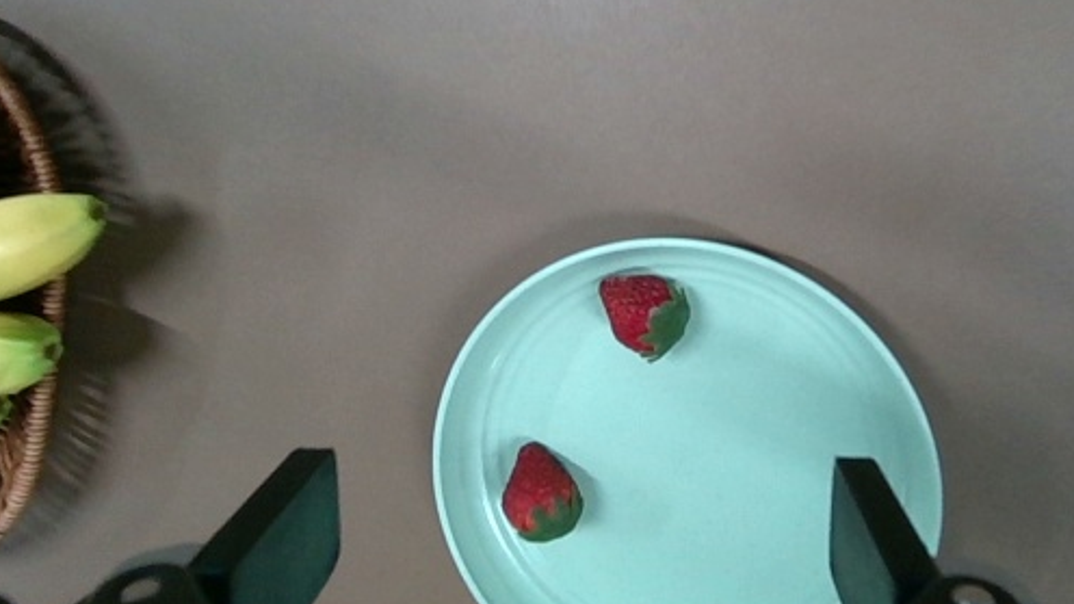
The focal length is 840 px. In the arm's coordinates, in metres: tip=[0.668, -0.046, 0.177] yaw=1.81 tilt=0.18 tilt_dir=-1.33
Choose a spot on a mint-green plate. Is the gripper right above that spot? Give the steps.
Mint-green plate: at (687, 587)
Spot straight below the gripper: (688, 309)
Error right in the picture ≈ -0.004 m
Error up in the picture ≈ -0.122 m
Picture right, in the arm's axes = (cos(yaw), sin(yaw)) = (cos(1.81), sin(1.81)) = (-0.237, 0.972)
Picture up, in the arm's axes = (-sin(yaw), cos(yaw)) = (-0.972, -0.237)
Move = error right × picture right + error up × picture up = -0.004 × (-0.237, 0.972) + (-0.122) × (-0.972, -0.237) = (0.120, 0.025) m
Goal = tip + move = (0.668, -0.046) + (0.120, 0.025) = (0.788, -0.021) m
Distance to move = √(0.120² + 0.025²) = 0.123 m
Lined up (within 0.02 m)? 0.123 ≥ 0.02, so no
